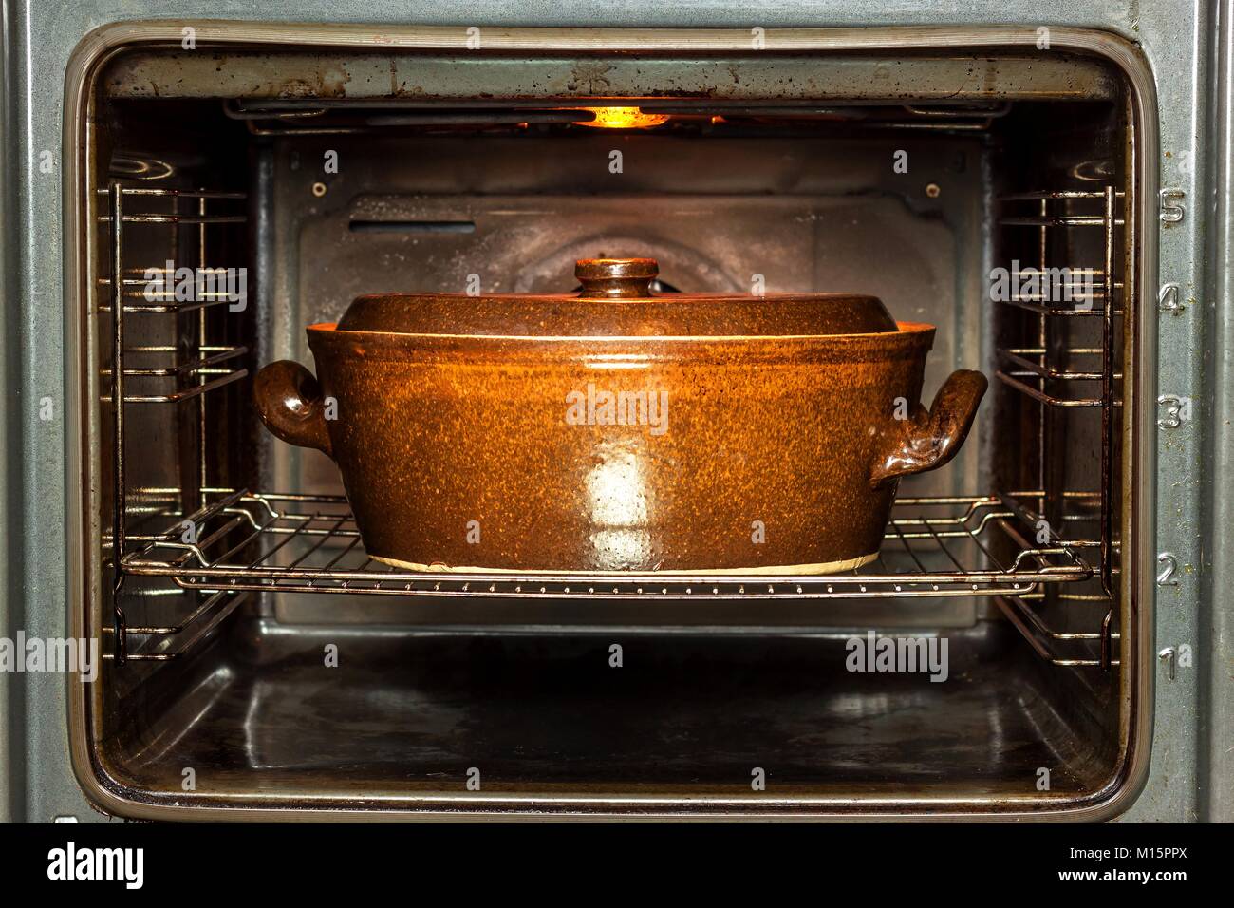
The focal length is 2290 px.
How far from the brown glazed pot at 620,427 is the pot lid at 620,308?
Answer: 0.060 meters
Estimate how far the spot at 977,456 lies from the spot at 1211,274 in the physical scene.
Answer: 0.315 meters
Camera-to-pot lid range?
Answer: 1.138 meters
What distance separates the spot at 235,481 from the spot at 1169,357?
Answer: 0.577 meters
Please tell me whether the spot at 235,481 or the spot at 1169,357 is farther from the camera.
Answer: the spot at 235,481
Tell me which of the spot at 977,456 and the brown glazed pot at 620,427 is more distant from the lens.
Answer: the spot at 977,456
